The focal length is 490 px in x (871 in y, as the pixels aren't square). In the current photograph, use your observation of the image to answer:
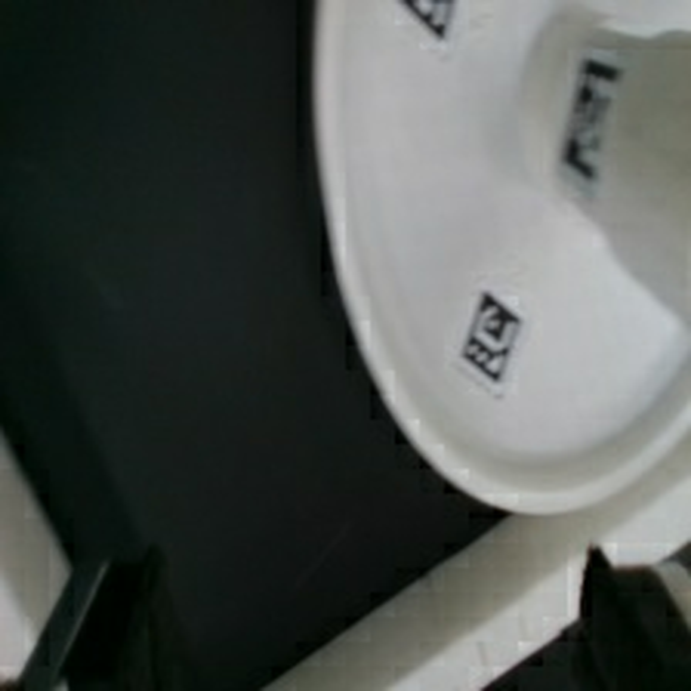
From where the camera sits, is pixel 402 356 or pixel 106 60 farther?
pixel 402 356

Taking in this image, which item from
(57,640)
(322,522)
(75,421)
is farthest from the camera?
(322,522)

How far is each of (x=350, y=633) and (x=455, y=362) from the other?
0.321 ft

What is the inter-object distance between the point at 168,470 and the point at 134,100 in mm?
91

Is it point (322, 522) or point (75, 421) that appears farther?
point (322, 522)

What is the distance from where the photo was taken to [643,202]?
0.428ft

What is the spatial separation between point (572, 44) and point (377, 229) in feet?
0.260

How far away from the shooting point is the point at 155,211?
192 mm

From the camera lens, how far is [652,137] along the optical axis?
12.7 cm

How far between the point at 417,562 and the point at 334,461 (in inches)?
2.18

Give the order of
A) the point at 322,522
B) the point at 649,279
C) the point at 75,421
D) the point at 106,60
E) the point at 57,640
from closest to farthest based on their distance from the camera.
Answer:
the point at 57,640
the point at 649,279
the point at 106,60
the point at 75,421
the point at 322,522

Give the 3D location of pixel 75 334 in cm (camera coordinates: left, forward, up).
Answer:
(11.2, 20.0, 0.1)

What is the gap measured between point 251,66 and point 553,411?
0.160m

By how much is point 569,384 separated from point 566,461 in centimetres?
2.2

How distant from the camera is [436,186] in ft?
0.650

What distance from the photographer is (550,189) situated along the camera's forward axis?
0.181 metres

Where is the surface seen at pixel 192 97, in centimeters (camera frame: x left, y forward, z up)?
(5.9, 18.4, 5.1)

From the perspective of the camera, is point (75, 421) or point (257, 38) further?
point (75, 421)

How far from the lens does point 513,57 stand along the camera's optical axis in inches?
7.48

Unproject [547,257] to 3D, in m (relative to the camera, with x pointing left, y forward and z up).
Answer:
(-0.085, 0.211, 0.020)

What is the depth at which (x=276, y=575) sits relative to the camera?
240 millimetres

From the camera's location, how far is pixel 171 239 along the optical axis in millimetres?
195

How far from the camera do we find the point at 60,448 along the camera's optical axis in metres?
0.211
